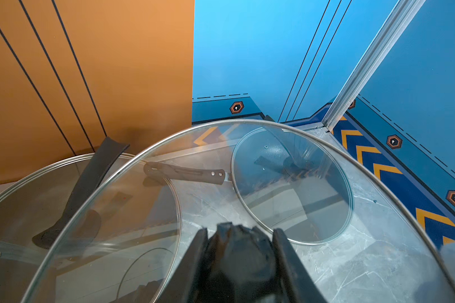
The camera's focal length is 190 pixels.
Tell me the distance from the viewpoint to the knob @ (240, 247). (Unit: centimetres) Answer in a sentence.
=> The camera is 7.7 centimetres from the knob @ (240, 247).
